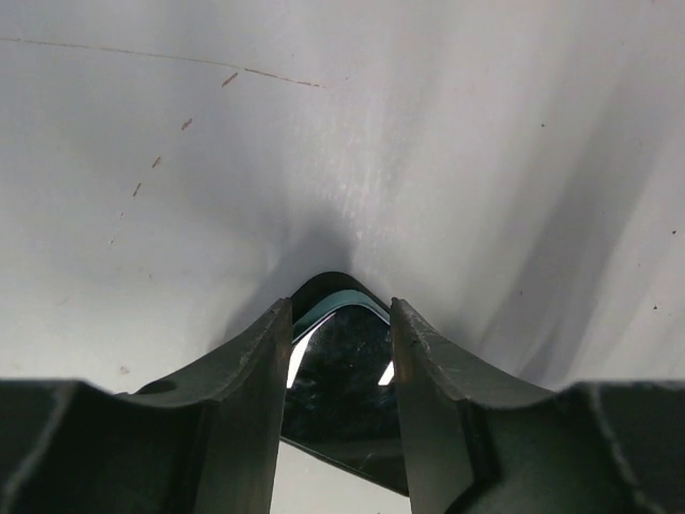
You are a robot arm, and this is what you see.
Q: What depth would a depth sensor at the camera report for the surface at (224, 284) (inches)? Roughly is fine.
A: Roughly 6 inches.
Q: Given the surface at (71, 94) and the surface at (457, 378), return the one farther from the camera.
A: The surface at (71, 94), it's more distant.
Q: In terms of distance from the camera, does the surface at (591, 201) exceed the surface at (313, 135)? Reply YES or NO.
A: YES
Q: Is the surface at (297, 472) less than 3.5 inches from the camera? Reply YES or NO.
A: NO
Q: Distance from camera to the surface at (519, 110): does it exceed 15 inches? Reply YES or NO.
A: NO
